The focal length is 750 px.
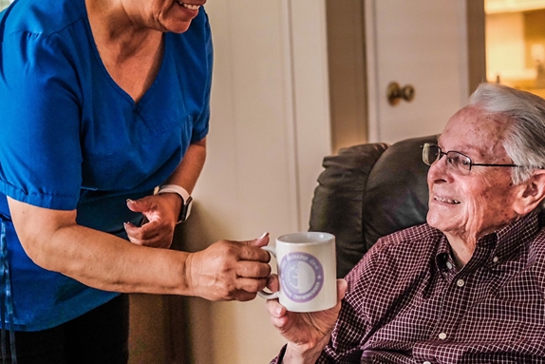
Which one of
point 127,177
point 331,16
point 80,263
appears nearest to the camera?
point 80,263

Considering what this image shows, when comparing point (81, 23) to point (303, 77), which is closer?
point (81, 23)

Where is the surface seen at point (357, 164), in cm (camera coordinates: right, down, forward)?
(21, -4, 187)

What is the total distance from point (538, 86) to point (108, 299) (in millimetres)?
4141

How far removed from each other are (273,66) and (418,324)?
46.0 inches

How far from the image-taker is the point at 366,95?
8.20 ft

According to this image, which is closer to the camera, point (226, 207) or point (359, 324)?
point (359, 324)

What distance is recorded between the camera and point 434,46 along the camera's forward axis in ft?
8.85

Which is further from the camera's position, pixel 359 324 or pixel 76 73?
pixel 359 324

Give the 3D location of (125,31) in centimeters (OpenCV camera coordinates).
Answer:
(-26, -26, 133)

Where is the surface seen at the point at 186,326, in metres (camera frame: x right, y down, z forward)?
(-0.32, 0.54, 2.84)

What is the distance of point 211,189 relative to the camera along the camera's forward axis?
2697 millimetres

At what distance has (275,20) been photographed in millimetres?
2431

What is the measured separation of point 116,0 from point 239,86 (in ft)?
4.22

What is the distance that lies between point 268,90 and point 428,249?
102cm

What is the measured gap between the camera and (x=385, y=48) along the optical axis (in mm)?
2532

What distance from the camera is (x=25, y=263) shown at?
4.40 feet

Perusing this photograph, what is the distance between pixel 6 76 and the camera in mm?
1180

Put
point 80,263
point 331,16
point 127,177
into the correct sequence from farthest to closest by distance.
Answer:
point 331,16 → point 127,177 → point 80,263

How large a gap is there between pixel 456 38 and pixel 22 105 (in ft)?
6.50

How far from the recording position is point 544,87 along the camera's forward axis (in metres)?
4.94

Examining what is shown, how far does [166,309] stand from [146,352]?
0.16 m

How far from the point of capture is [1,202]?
132 cm
